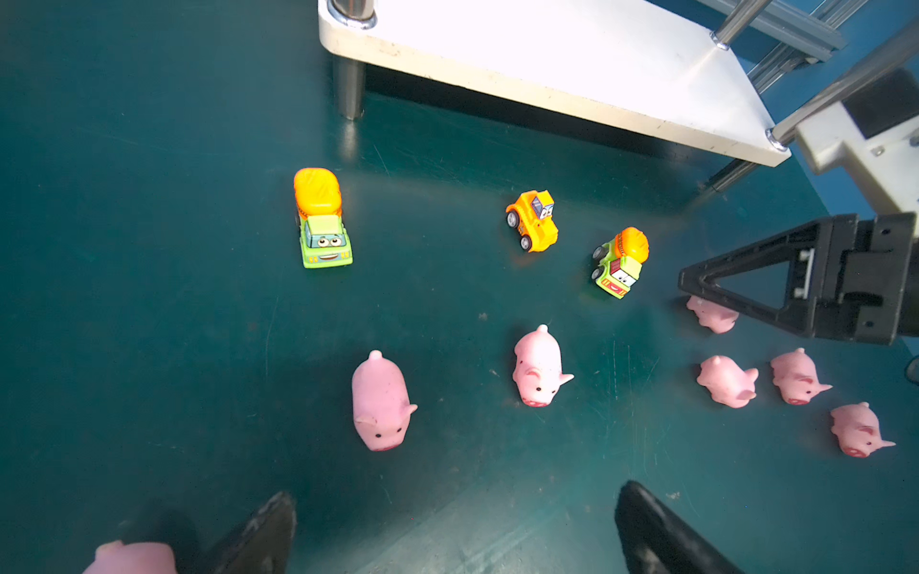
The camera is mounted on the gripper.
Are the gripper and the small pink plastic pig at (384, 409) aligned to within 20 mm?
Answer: no
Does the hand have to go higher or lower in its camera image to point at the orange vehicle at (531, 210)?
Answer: up
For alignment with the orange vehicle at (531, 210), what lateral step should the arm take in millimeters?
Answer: right 66
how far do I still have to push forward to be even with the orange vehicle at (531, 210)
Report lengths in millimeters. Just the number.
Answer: 204
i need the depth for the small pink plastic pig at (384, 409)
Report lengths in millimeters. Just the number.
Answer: 169
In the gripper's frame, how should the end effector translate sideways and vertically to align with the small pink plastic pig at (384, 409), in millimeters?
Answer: left 34 and down 29
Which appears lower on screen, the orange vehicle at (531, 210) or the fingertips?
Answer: the fingertips
